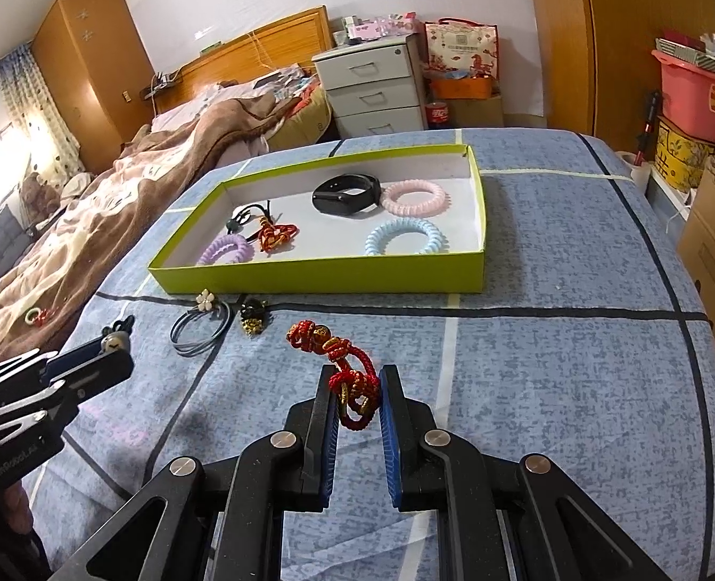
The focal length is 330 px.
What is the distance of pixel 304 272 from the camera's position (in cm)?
20.6

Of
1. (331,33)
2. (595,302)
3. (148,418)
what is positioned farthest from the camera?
(331,33)

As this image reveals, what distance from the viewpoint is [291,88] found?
1325 millimetres

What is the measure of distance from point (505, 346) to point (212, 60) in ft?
7.31

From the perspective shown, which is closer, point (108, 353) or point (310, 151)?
point (108, 353)

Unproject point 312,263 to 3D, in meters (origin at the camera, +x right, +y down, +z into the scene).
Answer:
(-0.027, -0.016, 0.199)

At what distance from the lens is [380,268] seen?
0.19 meters

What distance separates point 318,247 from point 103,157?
8.598 feet

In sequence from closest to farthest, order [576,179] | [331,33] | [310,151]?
[576,179], [310,151], [331,33]

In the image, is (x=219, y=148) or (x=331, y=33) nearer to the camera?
(x=219, y=148)

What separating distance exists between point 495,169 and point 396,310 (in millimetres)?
188

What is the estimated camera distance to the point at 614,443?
10.4cm

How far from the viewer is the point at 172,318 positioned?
246mm

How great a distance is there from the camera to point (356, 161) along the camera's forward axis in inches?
11.76

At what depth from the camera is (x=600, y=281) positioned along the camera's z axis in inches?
6.52

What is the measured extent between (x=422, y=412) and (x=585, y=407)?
0.10 m

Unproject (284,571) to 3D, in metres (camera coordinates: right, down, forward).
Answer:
(-0.033, 0.126, 0.104)

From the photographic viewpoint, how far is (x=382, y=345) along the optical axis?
181mm

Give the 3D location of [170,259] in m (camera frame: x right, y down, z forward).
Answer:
(-0.181, -0.031, 0.280)

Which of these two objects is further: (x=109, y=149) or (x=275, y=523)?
(x=109, y=149)

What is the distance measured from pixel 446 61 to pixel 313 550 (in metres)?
1.68

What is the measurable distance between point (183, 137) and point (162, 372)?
1.41 meters

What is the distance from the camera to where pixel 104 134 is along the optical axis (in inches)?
63.31
